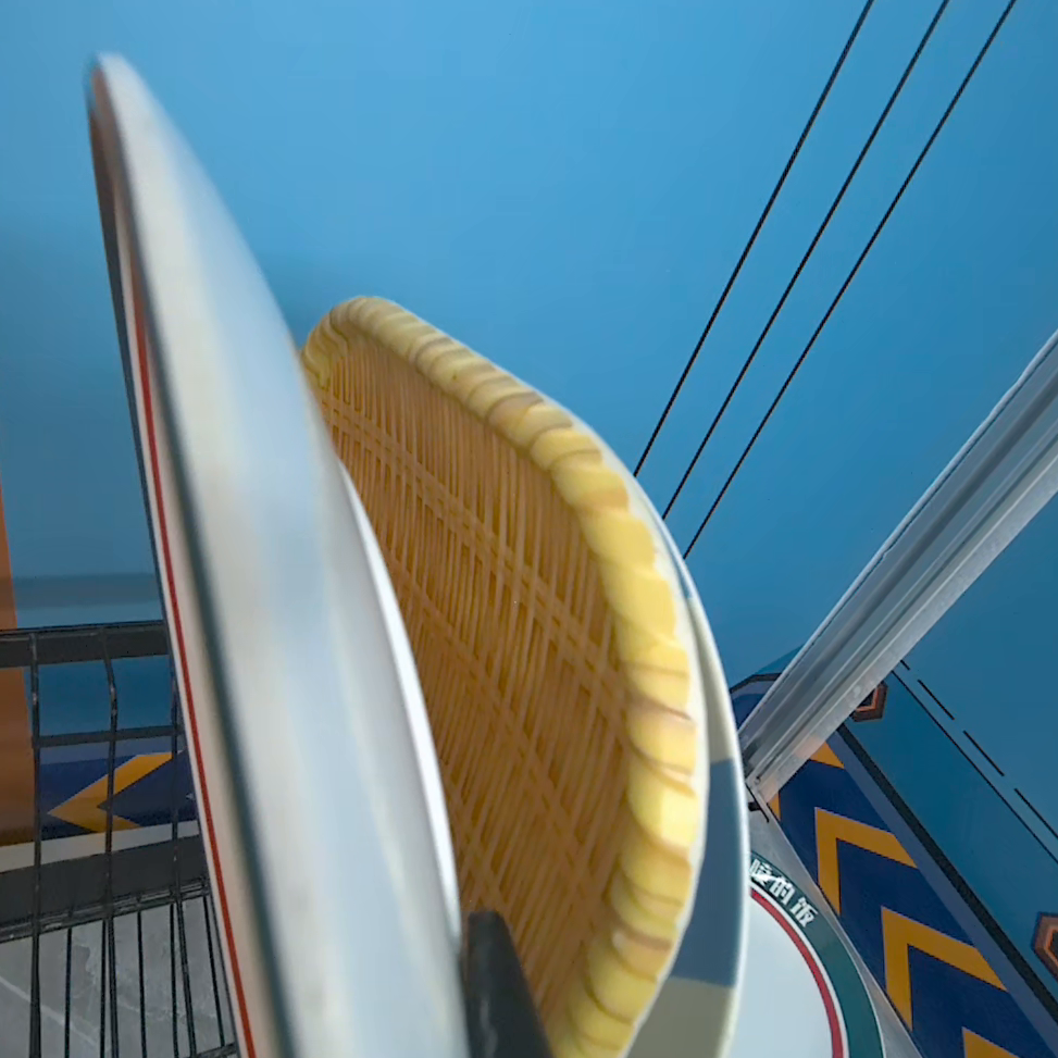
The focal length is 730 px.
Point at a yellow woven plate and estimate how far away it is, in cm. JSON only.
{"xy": [522, 543], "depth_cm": 14.6}
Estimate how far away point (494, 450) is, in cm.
14.7
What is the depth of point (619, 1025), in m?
0.11
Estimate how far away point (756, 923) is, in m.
0.54
